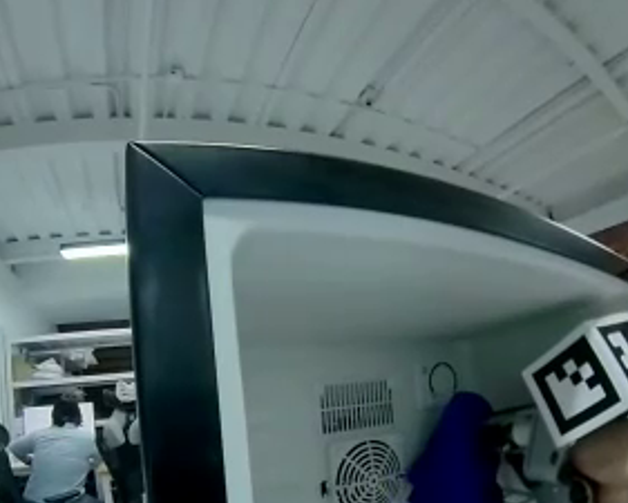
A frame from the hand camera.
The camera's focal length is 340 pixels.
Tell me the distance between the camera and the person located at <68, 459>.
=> 152.4 centimetres.
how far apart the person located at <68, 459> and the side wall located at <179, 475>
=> 247.2 centimetres.
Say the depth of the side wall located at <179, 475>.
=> 6.6 centimetres.
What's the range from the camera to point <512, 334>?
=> 37.4 centimetres.
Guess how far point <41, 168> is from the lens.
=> 212.6 centimetres.
